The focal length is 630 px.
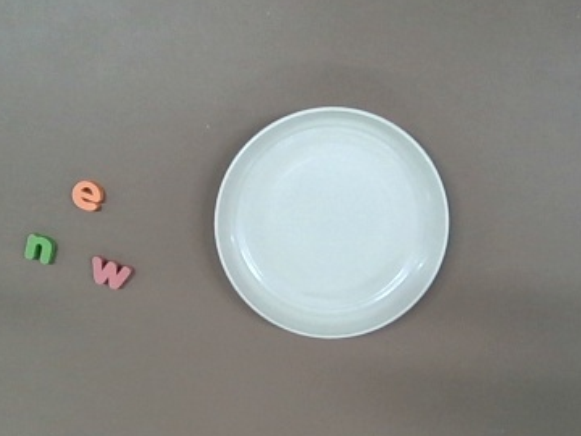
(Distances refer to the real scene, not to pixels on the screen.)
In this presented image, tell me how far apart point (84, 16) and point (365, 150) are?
26.4 cm

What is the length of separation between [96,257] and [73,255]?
0.022 meters

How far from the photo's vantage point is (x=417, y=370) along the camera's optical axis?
57.2 cm

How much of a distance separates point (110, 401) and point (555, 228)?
0.443 m

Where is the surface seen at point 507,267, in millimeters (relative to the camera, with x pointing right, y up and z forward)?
(194, -45, 555)

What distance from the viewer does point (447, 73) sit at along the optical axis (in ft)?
1.759

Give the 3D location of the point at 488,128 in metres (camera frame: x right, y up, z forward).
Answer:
(0.169, 0.076, 0.541)

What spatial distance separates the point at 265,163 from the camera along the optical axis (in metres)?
0.539

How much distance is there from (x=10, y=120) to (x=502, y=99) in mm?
428

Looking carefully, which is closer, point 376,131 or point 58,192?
point 376,131

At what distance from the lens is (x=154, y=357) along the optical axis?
22.96 inches

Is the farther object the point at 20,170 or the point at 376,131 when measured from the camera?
the point at 20,170

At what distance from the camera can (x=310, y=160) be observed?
1.777 ft

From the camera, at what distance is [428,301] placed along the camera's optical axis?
0.563 meters

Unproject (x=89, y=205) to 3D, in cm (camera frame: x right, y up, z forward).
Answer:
(-17.9, 1.0, 56.1)

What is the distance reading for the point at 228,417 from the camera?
58.7 cm

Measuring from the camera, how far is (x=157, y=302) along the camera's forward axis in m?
0.576

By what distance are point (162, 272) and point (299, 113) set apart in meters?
0.190

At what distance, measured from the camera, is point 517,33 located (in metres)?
0.529

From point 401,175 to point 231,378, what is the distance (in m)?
0.245
